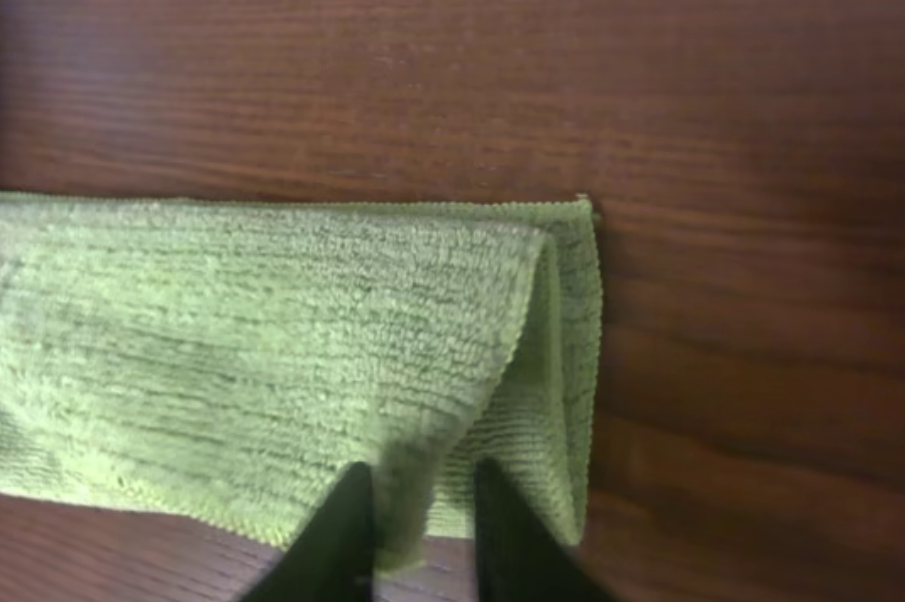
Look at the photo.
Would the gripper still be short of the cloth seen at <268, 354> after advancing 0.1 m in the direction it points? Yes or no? no
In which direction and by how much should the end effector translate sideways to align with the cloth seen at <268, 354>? Compared with the fingertips, the cloth seen at <268, 354> sits off to the side by 4.2 cm to the left.
